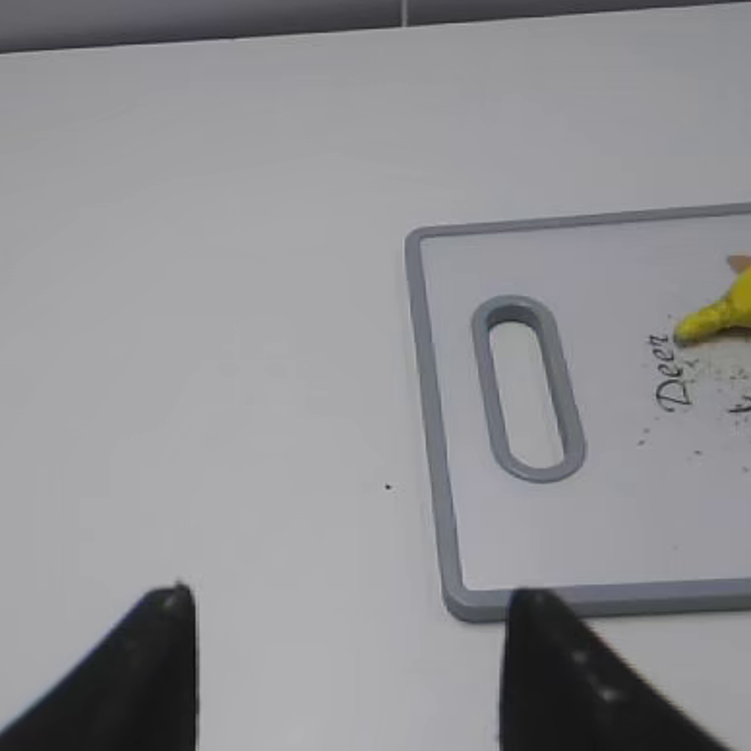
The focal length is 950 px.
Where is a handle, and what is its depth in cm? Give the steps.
Pixel: (523, 310)
Opposite edges: (483, 400), (568, 379)
Span in pixels = sqrt((568 - 483)^2 + (400 - 379)^2) = 88 px
Real span: about 4.0 cm
Depth = focal length * real span / span in pixels = 950 * 4.0 / 88 = 43.2 cm
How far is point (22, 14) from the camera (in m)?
0.687
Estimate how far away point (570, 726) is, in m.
0.097
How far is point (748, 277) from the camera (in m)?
0.440
